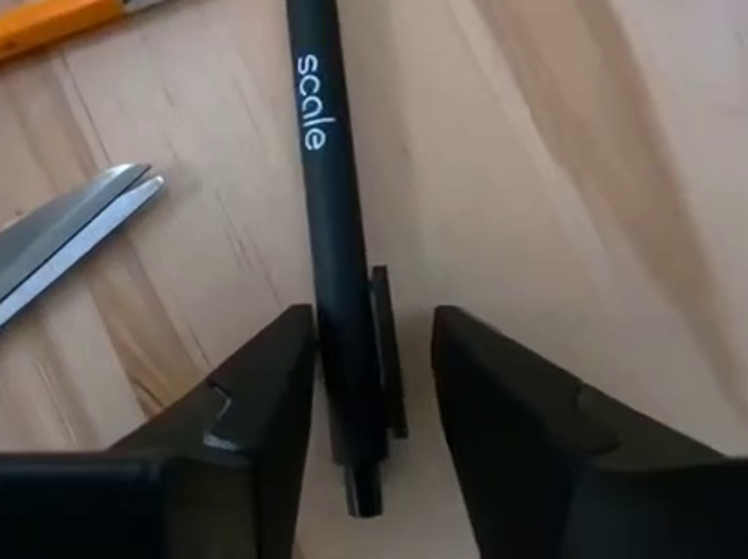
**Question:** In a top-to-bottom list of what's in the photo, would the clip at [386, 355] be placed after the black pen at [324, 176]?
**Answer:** Yes

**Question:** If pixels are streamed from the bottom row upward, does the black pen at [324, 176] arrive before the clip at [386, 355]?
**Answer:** No

